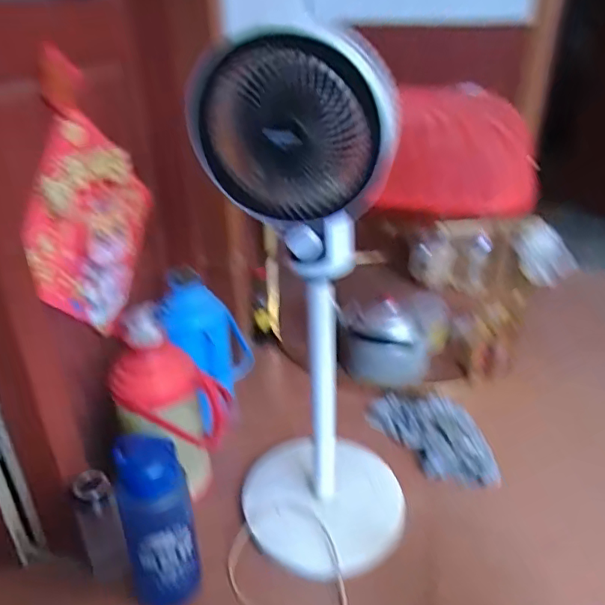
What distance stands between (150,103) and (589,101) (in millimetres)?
1448

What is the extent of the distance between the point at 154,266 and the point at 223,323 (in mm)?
246

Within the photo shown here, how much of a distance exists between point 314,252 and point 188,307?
1.362 ft

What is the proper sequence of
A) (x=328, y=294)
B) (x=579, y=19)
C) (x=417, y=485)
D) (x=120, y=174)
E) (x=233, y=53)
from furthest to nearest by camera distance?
1. (x=579, y=19)
2. (x=417, y=485)
3. (x=120, y=174)
4. (x=328, y=294)
5. (x=233, y=53)

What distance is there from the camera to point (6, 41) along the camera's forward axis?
0.780m

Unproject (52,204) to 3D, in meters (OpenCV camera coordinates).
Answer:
(-0.388, -0.151, 0.842)

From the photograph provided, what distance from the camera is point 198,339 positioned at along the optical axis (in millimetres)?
1081

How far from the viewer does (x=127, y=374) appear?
2.910ft

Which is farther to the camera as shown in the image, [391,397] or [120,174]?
[391,397]

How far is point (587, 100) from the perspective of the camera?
1775mm

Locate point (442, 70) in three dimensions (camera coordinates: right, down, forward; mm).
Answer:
(378, -626, 1463)

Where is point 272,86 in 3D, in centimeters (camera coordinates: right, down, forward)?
(-3.2, -22.7, 57.1)

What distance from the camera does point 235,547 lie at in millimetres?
940

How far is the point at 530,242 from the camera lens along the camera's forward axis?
3.743ft

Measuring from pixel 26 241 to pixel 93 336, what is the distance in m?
0.208

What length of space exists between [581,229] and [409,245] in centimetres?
62.2

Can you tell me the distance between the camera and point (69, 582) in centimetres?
89.6

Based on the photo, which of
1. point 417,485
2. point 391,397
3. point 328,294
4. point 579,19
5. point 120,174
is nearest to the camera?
point 328,294

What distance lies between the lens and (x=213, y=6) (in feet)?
5.526

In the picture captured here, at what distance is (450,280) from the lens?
1836 mm

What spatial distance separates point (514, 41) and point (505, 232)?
67.7cm

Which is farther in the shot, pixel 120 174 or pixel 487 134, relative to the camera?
pixel 487 134

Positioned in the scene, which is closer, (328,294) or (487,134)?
(328,294)
